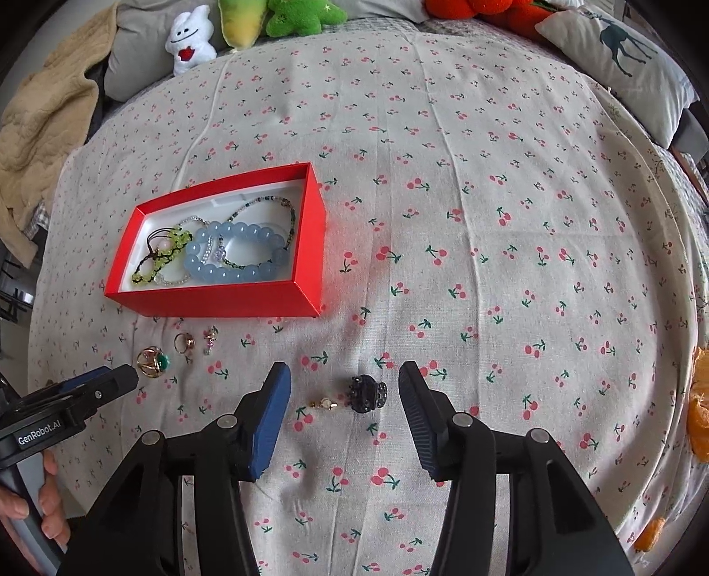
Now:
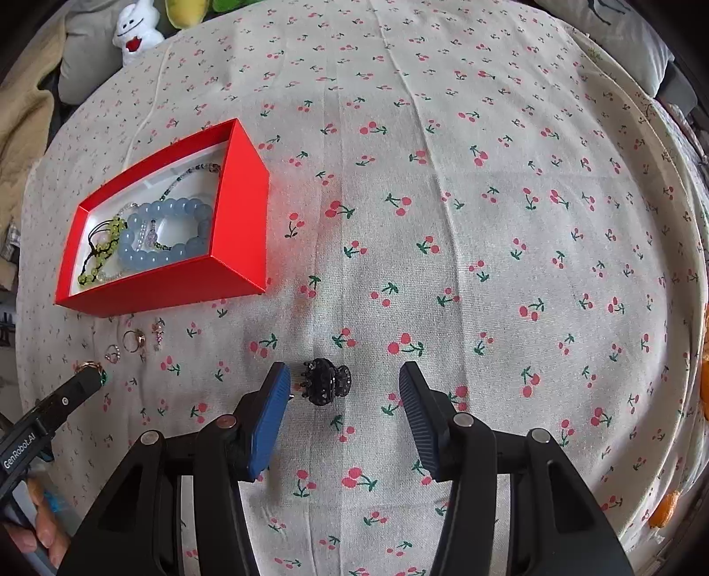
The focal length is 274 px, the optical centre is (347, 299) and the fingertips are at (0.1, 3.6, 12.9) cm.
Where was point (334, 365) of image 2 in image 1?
[376, 382]
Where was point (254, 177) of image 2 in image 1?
[318, 216]
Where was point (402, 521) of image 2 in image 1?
[416, 518]
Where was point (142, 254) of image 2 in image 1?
[212, 268]
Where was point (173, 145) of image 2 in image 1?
[245, 173]
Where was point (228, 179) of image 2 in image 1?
[305, 219]
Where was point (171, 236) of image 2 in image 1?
[240, 256]
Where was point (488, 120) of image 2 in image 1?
[514, 183]
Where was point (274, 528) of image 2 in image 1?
[300, 521]
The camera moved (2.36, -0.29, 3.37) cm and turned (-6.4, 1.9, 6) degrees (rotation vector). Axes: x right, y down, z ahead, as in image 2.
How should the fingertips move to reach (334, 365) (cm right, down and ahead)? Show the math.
Match in image 1: (376, 382)
Lens distortion: small
With the camera's turn undone = (376, 382) rotated by (6.4, -1.9, -6) degrees = (373, 347)
Shift in x = 373 − 334 = 39 px
Pixels from centre = 373 − 347 = 26 px
Depth = (focal length × move right − pixels from centre × move ahead) / shift = (274 × 2.36 − 26 × 3.37) / 39 = (646.64 − 87.62) / 39 = 559.02 / 39 = 14.3 cm
Right of the camera = (x − centre x) × depth / focal length = (334 − 347) × 14.3 / 274 = -0.7 cm
Down from the camera = (y − centre y) × depth / focal length = (365 − 299) × 14.3 / 274 = 3.4 cm
Offset = (right, down, depth) − fingertips = (-0.7, 3.4, 14.3) − (0.1, 3.6, 12.9) = (-0.8, -0.2, 1.4) cm
Is that point where the fingertips would close? maybe
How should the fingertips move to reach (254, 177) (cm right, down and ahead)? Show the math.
Match in image 1: (318, 216)
Lens distortion: too large to triangulate
Estimated depth ≈ 15.4 cm
Right of the camera ≈ -5.9 cm
Down from the camera ≈ -7.8 cm
Offset = (right, down, depth) − fingertips = (-5.9, -7.8, 15.4) − (0.1, 3.6, 12.9) = (-6.0, -11.4, 2.5) cm
Is that point where the fingertips would close? no
